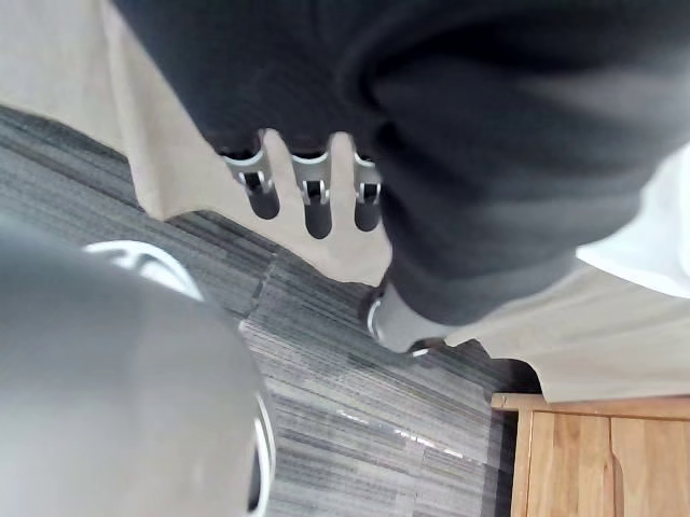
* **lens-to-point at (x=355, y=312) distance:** 0.675 m
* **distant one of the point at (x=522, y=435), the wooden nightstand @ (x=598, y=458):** the point at (x=522, y=435)
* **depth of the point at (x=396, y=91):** 0.044 m
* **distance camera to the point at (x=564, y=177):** 0.046 m
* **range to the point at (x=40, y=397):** 0.095 m
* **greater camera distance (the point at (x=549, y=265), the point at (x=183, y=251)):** the point at (x=183, y=251)
